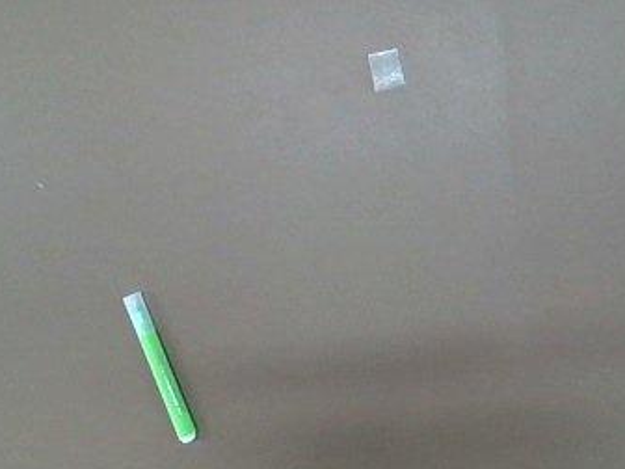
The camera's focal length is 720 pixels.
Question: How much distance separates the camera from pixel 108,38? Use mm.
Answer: Pixel 108,38 sits about 589 millimetres away.

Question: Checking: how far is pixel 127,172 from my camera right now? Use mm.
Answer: Looks like 597 millimetres.

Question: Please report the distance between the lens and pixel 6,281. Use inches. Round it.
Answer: Roughly 25 inches.

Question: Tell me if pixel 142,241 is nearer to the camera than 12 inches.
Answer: No

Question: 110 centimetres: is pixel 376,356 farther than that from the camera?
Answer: No

